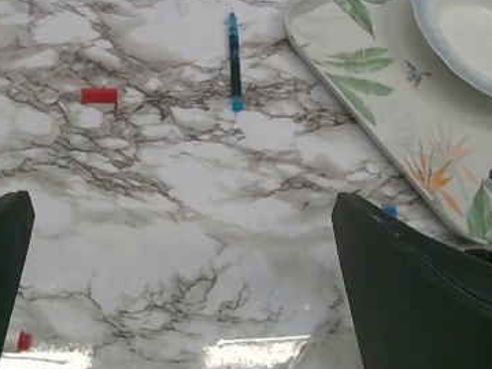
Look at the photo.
Query: Gripper yanks the red cap at (93, 93) sideways, camera view: which way does it go, left or right?
(A) left
(B) right
Result: (B)
Query: Does a rightward nudge carry the red cap at (93, 93) toward the centre or away from the centre of the image?
(A) away from the centre
(B) toward the centre
Result: (B)
